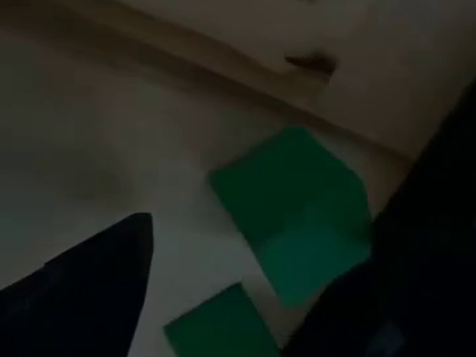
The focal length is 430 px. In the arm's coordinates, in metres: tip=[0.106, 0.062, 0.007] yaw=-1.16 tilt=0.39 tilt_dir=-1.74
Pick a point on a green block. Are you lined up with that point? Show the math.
Green block: at (289, 191)
Spot straight below the gripper: (265, 228)
Gap right in the image ≈ 0.006 m
Gap up in the image ≈ 0.009 m
Image right, in the arm's axes = (cos(yaw), sin(yaw)) = (cos(-1.16), sin(-1.16)) = (0.399, -0.917)
Image up, in the arm's axes = (-sin(yaw), cos(yaw)) = (0.917, 0.399)
Move = gap right * image right + gap up * image up = 0.006 * (0.399, -0.917) + 0.009 * (0.917, 0.399) = (0.011, -0.002) m
Target = tip + move = (0.106, 0.062) + (0.011, -0.002) = (0.117, 0.060) m
Distance to move = sqrt(0.011^2 + (-0.002)^2) = 0.011 m
Lined up (within 0.02 m)? 0.011 < 0.02, so yes
